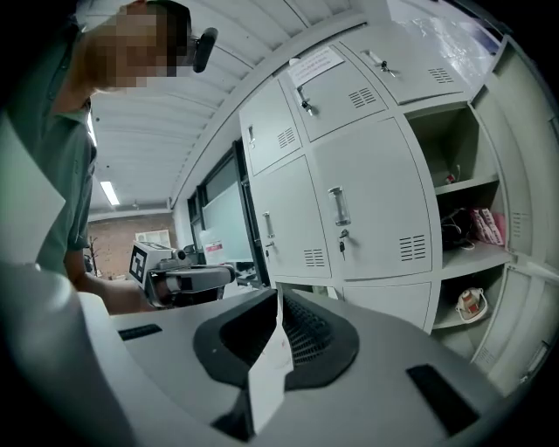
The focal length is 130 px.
Measured from the camera, the spot at pixel [169, 187] is 2887 millimeters away.
The z-distance from the camera to the spot at pixel [315, 227] is 410 millimeters.
A string stretched from the spot at pixel [338, 108] to the spot at pixel [212, 209] would measure 2670 millimeters.
